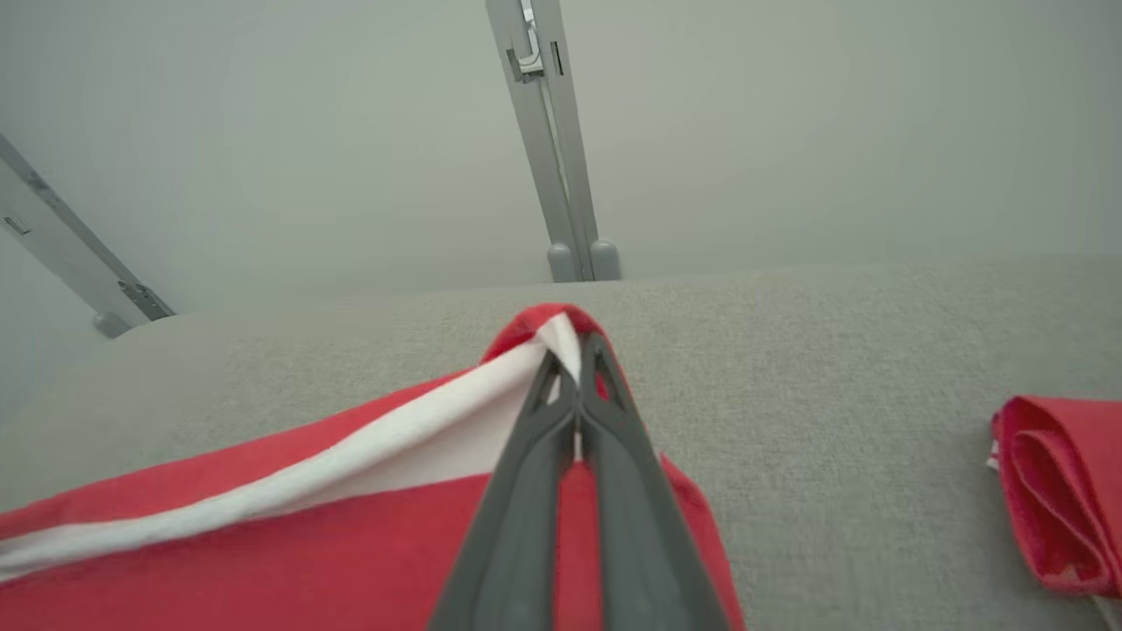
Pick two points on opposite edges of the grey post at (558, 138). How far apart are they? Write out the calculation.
Actual size ≈ 7.6 cm
Edges: (524, 146), (581, 133)
Size in the image = √((581 - 524)² + (146 - 133)²) = 58 px
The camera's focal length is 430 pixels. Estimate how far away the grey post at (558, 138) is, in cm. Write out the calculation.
Distance from the camera = focal length × actual size / size in the image = 430 × 7.6 / 58 = 56.3 cm
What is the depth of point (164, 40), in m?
0.554
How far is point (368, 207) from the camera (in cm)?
68.0
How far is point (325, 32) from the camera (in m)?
0.514
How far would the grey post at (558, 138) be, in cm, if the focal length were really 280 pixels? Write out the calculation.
Distance from the camera = focal length × actual size / size in the image = 280 × 7.6 / 58 = 36.7 cm
